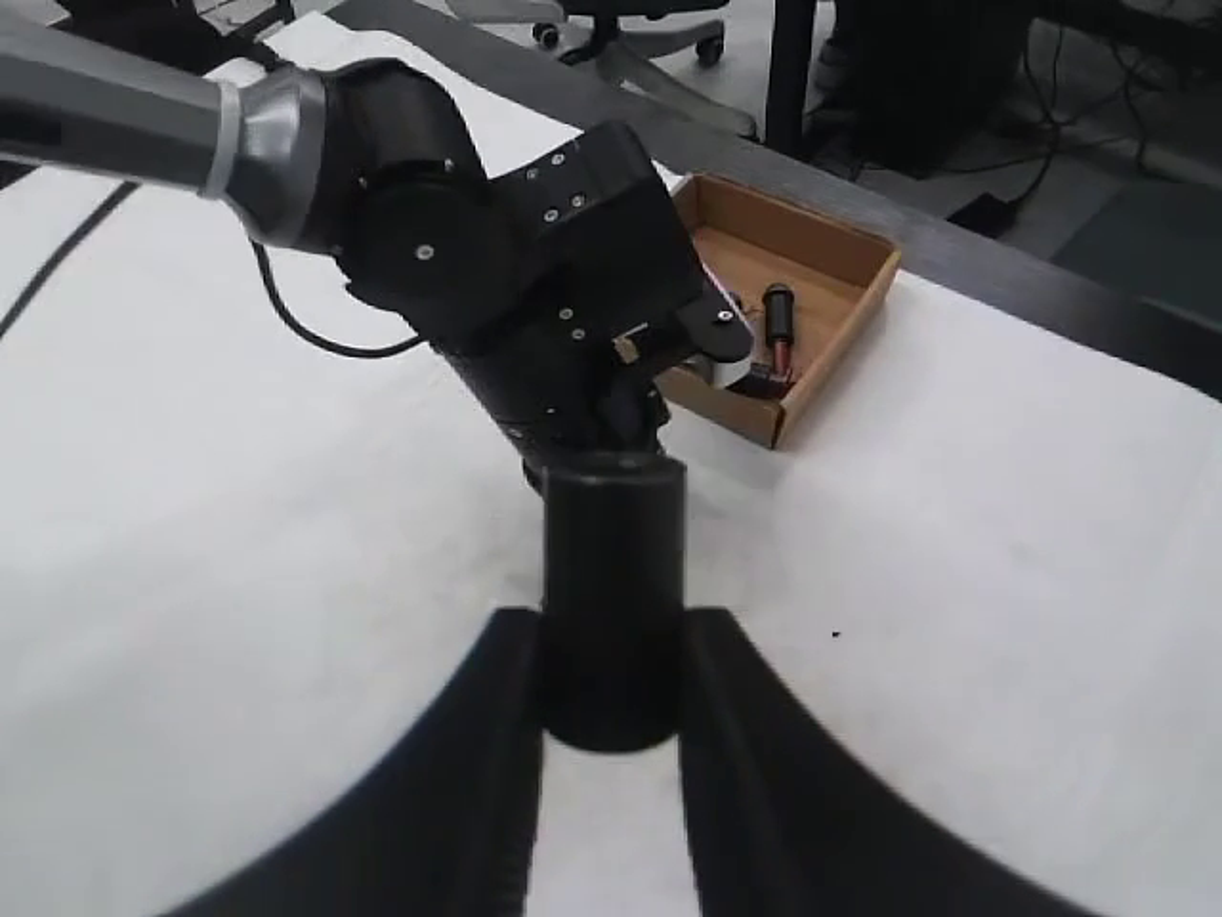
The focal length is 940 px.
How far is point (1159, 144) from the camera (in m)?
1.808
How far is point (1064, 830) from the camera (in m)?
0.415
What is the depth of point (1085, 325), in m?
0.599
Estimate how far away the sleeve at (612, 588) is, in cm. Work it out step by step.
True span ≈ 3.6 cm
Edges: (606, 752), (617, 454)
Span in pixels = √((617 − 606)² + (752 − 454)²) = 298 px
Distance from the camera = focal length × true span / span in pixels = 940 × 3.6 / 298 = 11.4 cm
